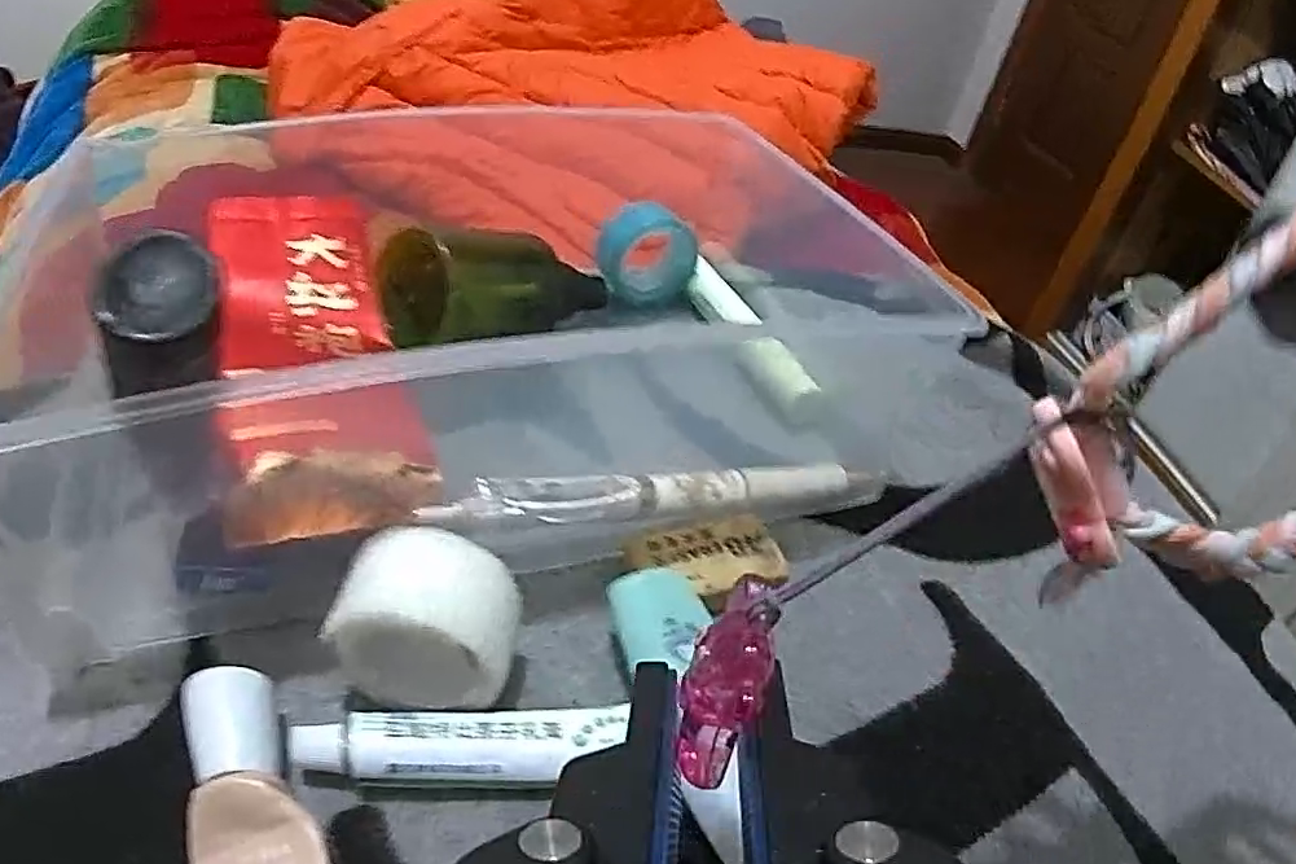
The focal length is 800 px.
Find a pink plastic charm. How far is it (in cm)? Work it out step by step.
Location: (723, 688)
Edges: (689, 665), (764, 698)
Span in pixels = √((764 - 689)² + (698 - 665)²) = 82 px
True span ≈ 1.2 cm
Distance = focal length × true span / span in pixels = 800 × 1.2 / 82 = 11.7 cm
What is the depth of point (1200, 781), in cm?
19.8
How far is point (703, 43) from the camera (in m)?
0.639
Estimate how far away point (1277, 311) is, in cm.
9.0
